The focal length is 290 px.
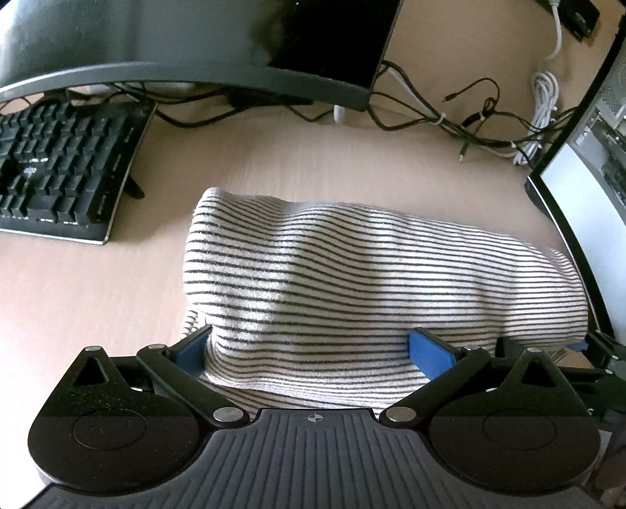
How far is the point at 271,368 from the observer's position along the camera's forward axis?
123 millimetres

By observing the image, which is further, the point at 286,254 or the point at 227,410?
the point at 286,254

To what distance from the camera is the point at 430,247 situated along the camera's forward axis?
6.44 inches

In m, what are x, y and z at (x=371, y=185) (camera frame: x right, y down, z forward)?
(0.058, -0.073, 0.285)

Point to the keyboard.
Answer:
(59, 172)

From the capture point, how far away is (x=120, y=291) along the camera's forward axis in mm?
164

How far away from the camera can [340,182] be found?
27.5cm

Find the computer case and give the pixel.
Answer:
(595, 188)

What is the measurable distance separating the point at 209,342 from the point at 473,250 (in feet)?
0.535

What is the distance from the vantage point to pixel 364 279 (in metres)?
0.145

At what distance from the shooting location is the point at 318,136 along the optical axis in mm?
312

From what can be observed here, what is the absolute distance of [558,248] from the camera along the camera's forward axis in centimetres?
32.9

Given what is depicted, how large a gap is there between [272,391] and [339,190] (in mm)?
191

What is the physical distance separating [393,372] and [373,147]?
270 millimetres

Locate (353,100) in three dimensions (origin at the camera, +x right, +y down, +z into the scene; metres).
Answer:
(0.028, -0.110, 0.184)

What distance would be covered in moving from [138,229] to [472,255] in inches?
9.30

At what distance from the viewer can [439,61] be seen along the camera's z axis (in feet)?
1.014

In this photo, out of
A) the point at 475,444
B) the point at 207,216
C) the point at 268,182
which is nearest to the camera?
the point at 475,444

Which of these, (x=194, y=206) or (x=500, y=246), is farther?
(x=194, y=206)
